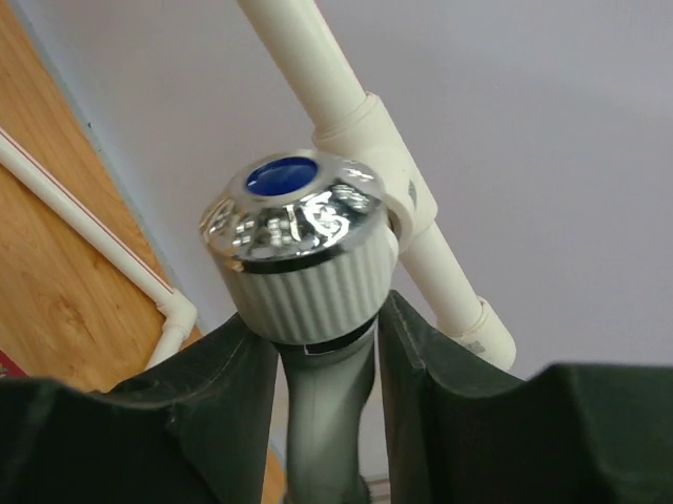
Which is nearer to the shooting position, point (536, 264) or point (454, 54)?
point (454, 54)

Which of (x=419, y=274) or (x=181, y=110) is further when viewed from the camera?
(x=181, y=110)

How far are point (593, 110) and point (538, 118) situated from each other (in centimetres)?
5.0

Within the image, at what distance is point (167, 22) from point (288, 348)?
0.540 m

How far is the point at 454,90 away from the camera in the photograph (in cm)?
46.9

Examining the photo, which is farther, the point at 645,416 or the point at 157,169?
the point at 157,169

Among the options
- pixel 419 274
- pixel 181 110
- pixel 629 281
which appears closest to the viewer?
pixel 419 274

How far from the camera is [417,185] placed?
0.198m

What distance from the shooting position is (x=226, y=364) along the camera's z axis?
0.087 metres

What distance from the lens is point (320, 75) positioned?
17.1 cm

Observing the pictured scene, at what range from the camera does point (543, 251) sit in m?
0.496

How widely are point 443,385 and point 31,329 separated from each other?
1.525 feet

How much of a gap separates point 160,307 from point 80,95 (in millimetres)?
302

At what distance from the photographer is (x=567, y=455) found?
0.036m

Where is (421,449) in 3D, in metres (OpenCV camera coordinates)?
(0.014, 0.032, 0.074)

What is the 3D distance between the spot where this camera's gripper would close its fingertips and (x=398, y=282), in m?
0.411

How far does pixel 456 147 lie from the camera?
0.486 meters

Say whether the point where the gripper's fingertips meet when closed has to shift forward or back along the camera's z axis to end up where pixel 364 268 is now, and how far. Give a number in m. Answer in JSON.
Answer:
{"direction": "back", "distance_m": 0.049}

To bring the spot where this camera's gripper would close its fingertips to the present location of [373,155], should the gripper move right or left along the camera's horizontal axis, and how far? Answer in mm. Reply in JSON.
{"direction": "right", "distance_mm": 24}

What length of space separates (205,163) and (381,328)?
494mm

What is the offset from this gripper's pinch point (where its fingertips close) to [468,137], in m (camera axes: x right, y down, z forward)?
(0.149, -0.140, 0.331)

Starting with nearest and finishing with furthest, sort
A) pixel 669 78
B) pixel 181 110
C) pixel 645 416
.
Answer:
pixel 645 416, pixel 669 78, pixel 181 110

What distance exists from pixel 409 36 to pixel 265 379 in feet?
1.446

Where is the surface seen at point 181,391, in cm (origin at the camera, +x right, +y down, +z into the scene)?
(-2.5, 2.2, 7.2)

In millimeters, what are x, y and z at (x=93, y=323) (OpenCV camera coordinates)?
(-261, 77, 476)

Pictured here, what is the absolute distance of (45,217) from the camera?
1.546 ft

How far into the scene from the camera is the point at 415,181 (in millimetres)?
197
